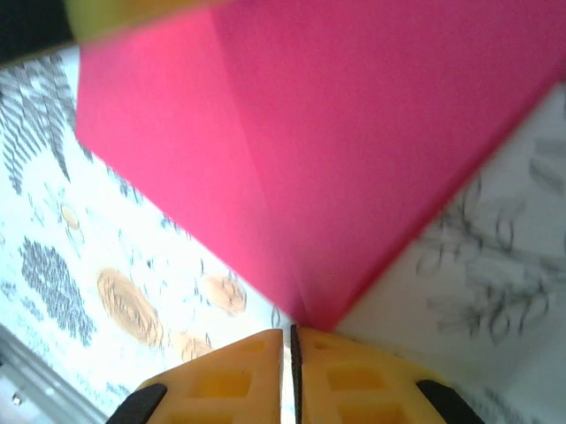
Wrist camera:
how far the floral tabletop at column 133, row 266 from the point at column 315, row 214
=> 3.1 inches
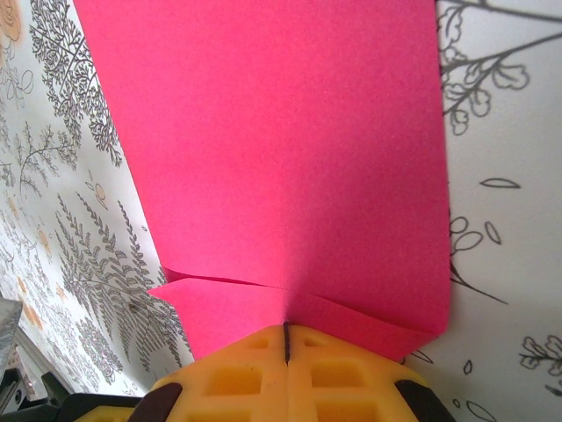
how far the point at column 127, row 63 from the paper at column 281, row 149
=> 2.3 inches
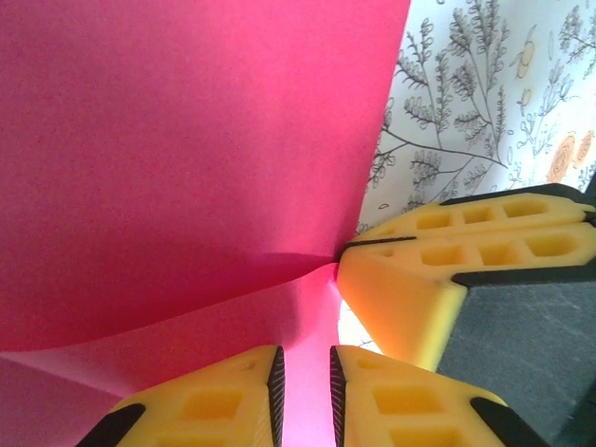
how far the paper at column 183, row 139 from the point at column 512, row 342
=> 3.1 inches
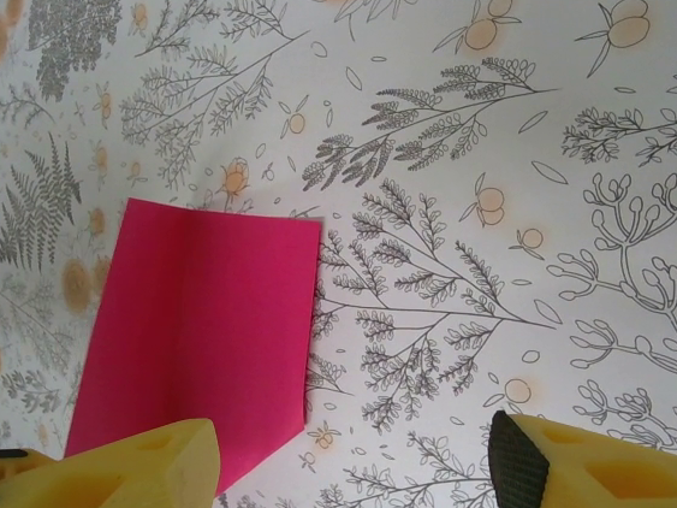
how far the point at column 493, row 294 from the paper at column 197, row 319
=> 6.0 inches
